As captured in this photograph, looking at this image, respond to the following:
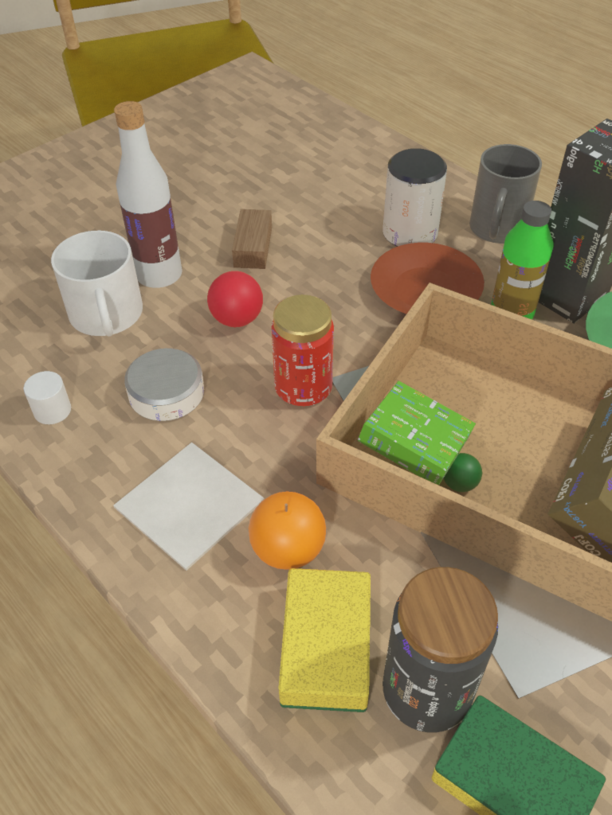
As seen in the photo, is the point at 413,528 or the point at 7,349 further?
the point at 7,349

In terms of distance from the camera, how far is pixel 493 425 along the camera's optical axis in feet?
2.980

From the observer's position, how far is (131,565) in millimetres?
805

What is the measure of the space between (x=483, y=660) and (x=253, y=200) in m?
0.773

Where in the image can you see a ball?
[235, 298]

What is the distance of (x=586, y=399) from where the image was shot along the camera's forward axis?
931 millimetres

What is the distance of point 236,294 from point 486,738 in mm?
544

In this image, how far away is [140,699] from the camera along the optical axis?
1.390 m

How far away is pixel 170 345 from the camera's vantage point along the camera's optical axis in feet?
3.265

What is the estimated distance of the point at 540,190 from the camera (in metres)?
2.291

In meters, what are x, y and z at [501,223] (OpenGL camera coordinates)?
(0.255, 0.240, -1.087)

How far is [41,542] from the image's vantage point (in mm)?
1587

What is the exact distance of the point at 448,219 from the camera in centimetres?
114.6

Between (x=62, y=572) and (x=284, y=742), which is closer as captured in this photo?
(x=284, y=742)

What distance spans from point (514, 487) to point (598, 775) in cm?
29.2

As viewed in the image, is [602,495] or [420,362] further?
[420,362]

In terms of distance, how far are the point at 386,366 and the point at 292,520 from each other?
0.225 metres

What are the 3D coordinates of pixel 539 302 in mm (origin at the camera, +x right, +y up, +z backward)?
(289, 131, -1035)
